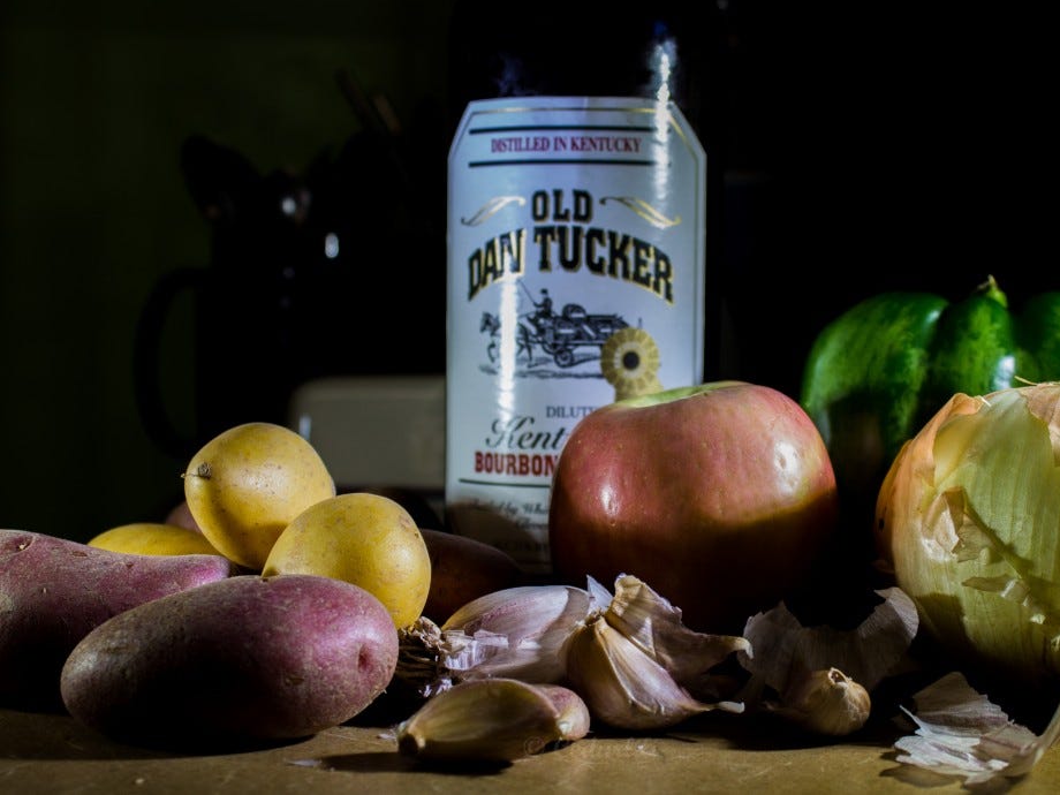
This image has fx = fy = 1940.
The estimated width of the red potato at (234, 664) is 1.5 inches.
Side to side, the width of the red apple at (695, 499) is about 3.1 inches.
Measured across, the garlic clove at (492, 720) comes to 0.7 inches.
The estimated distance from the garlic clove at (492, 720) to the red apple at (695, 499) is 4.3 inches.
